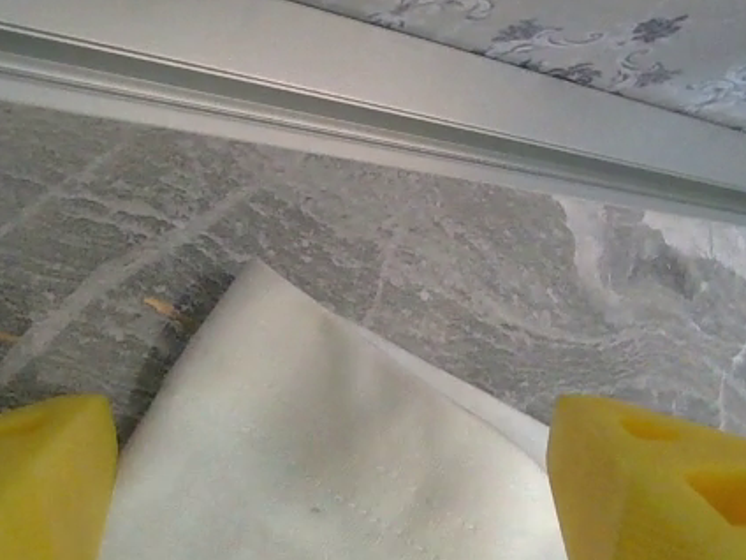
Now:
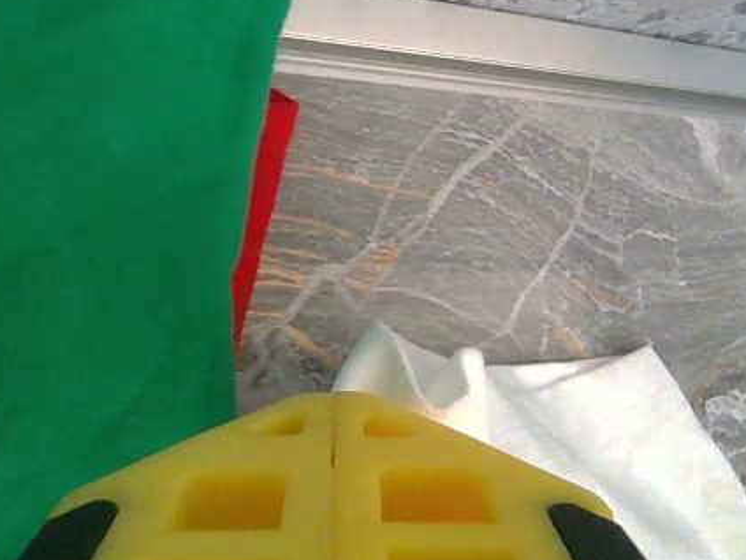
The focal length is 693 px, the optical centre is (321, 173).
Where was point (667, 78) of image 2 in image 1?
[534, 130]
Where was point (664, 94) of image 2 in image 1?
[527, 154]
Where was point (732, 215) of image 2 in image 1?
[618, 361]
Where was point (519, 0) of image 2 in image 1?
out of view
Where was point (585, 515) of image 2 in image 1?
on the gripper
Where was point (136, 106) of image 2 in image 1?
out of view
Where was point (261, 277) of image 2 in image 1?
out of view
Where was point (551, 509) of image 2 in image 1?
on the gripper
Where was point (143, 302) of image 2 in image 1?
out of view
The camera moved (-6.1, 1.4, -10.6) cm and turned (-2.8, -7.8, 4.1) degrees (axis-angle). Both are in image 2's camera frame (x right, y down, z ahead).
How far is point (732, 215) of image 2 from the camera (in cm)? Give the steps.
In image 1: (618, 361)
Lens distortion: small
Corrected for the turn = (618, 361) rotated by (2.8, 7.8, -4.1) degrees = (746, 311)
Disparity in y = 311 - 215 = 96 px
Pixels from centre = 311 - 173 = 138 px
Depth = (focal length * move down - pixels from centre * move ahead) / disparity = (693 * 1.4 - 138 * (-10.6)) / 96 = (970.2 - (-1462.8)) / 96 = 2433 / 96 = 25.3 cm
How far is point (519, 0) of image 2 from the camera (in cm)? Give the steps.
In image 1: out of view, so can't triangulate
Depth by eye ≈ 25.0 cm
